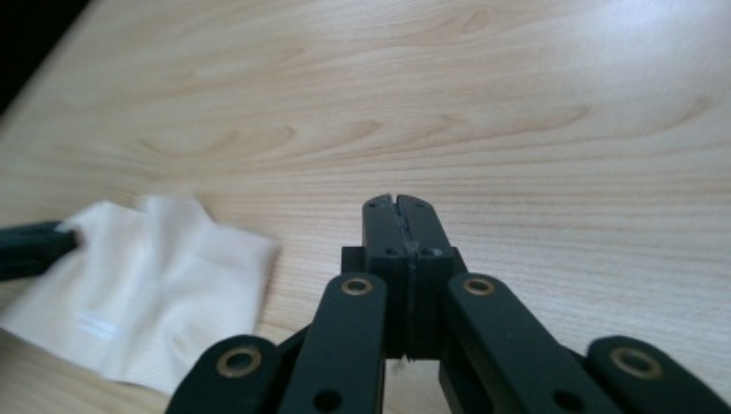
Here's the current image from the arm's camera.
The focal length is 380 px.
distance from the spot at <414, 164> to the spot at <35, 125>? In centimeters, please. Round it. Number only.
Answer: 41
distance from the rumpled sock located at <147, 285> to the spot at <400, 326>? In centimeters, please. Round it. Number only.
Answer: 17
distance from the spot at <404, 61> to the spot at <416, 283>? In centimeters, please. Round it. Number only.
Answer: 15
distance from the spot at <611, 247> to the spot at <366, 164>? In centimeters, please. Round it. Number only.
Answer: 10
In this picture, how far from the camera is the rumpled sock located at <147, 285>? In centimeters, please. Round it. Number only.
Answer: 19
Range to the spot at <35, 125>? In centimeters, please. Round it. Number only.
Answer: 37
